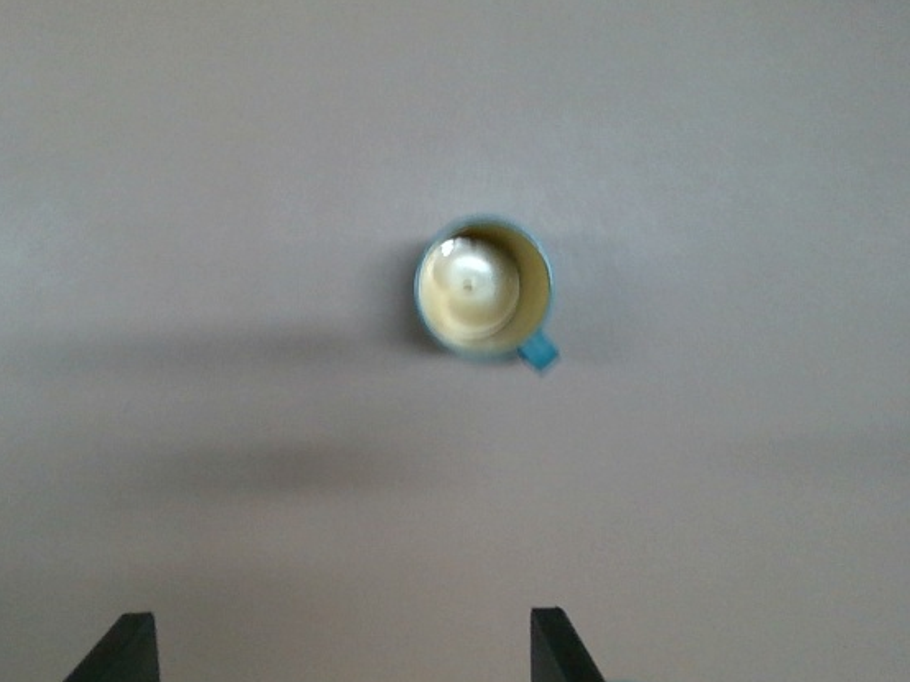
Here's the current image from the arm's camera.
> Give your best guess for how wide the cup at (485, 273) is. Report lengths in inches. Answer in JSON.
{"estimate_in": 3.7}
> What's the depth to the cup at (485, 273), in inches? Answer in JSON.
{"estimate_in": 18.1}
